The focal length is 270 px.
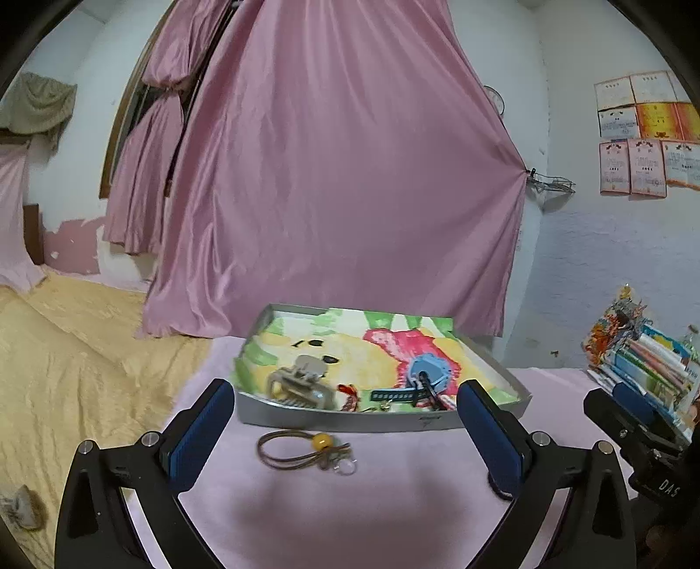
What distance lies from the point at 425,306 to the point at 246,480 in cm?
106.2

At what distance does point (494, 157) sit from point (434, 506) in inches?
53.13

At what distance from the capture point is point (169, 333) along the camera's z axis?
0.732m

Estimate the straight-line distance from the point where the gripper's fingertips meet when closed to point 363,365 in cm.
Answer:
23.8

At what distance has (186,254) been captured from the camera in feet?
2.829

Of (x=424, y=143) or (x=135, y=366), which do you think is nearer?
(x=135, y=366)

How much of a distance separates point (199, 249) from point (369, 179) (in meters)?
0.706

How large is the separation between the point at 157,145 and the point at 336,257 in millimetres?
1132

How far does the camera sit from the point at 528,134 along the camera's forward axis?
1.022 meters

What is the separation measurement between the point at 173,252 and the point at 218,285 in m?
0.275

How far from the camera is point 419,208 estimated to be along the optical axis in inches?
41.03

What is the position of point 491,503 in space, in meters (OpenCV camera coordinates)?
(0.126, 0.172, 0.161)

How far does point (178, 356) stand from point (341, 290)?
0.655 m

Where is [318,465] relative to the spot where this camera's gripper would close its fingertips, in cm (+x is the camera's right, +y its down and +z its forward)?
(-2.3, 9.7, 6.2)

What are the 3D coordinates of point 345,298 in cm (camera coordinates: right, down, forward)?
(-0.3, -2.6, 108.6)

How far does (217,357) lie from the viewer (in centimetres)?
31.1

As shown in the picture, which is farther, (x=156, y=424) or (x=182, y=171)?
(x=182, y=171)

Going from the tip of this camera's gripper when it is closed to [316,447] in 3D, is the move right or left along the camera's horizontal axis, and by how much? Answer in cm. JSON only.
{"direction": "left", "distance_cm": 2.4}

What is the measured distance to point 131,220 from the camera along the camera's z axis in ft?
3.240

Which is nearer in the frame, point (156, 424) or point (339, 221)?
point (156, 424)

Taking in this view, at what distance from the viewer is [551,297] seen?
1112 millimetres

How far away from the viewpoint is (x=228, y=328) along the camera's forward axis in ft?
2.490

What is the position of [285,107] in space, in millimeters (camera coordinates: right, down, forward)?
(-247, -796, 852)

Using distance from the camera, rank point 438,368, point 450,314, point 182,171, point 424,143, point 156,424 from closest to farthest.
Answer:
point 438,368 < point 156,424 < point 182,171 < point 424,143 < point 450,314

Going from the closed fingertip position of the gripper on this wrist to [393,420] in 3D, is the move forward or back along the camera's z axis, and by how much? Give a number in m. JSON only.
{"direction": "forward", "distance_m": 0.100}

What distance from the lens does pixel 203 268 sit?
2.755 ft

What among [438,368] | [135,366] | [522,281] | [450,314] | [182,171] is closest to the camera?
[438,368]
